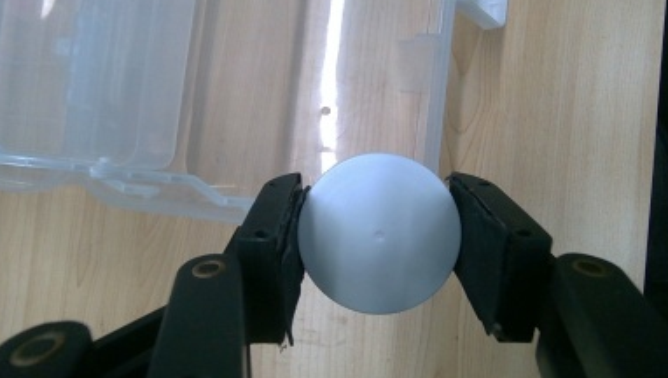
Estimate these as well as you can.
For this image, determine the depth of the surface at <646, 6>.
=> 25.1 cm.
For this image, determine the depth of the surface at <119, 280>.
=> 30.8 cm.
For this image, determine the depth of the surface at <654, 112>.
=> 24.9 cm.
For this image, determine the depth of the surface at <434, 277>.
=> 9.0 cm.
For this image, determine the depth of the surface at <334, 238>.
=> 9.0 cm.
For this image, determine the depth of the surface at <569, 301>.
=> 6.2 cm.
